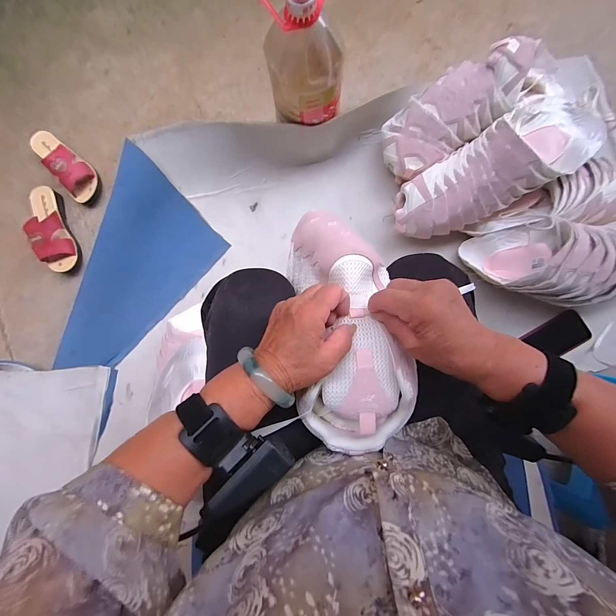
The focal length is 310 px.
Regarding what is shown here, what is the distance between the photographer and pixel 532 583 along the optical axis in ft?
0.541

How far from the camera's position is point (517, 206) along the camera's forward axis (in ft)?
2.273

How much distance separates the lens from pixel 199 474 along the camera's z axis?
233mm

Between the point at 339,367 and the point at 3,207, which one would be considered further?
the point at 3,207

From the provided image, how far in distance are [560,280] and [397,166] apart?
40.7 cm

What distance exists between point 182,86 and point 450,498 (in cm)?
102.9

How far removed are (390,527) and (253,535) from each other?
0.095m

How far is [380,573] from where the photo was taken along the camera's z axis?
18.1 cm

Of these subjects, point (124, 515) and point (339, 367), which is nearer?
point (124, 515)

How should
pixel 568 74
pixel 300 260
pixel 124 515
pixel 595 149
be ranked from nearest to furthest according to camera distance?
pixel 124 515
pixel 300 260
pixel 595 149
pixel 568 74

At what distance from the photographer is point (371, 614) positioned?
16.4 centimetres

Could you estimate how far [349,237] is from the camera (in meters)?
0.334

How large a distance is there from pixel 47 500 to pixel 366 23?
1.115 meters

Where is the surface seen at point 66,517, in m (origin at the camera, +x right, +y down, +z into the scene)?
(-0.147, 0.127, 0.188)

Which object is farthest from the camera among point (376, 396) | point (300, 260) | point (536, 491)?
point (536, 491)

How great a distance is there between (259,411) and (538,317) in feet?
2.548

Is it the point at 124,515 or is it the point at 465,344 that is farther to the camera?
the point at 465,344

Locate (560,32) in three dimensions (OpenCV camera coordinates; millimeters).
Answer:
(626, -682, 772)

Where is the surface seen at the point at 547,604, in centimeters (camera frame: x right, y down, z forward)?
(12.1, 15.0, 15.7)

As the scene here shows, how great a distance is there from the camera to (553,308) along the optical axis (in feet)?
2.437

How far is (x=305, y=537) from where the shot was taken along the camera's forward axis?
0.195 meters

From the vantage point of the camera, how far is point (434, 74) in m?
0.791

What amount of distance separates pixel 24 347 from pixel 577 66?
1.557 metres
